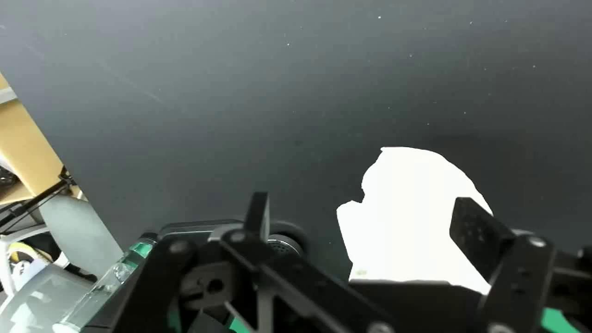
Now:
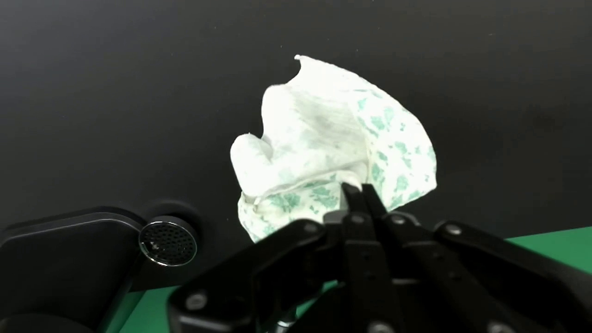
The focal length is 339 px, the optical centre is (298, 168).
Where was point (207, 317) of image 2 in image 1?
on the gripper
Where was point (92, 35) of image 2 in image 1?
[234, 96]
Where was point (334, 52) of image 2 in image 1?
[439, 113]
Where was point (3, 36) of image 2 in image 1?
[174, 96]
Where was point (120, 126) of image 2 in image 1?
[249, 163]
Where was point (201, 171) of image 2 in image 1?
[310, 202]
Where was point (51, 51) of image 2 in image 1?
[204, 107]
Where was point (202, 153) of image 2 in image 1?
[312, 188]
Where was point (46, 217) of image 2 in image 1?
[192, 222]
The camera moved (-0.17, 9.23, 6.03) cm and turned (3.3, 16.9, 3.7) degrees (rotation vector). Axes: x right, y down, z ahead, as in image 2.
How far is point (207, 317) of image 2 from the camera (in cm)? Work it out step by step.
Match in image 1: it moves with the camera, so can't triangulate
Depth by eye ≈ 8.2 cm
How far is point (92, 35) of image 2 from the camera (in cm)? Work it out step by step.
Match in image 1: (234, 96)
Lens distortion: small
Without the rotation = (234, 96) rotated by (-3.3, -16.9, -3.7) degrees = (118, 118)
Disparity in y = 118 − 35 = 83 px
Pixels from centre = 118 − 168 = -50 px
Depth = (focal length × move down − pixels from centre × move ahead) / disparity = (339 × 9.23 − (-50) × 6.03) / 83 = (3128.97 − (-301.5)) / 83 = 3430.47 / 83 = 41.3 cm
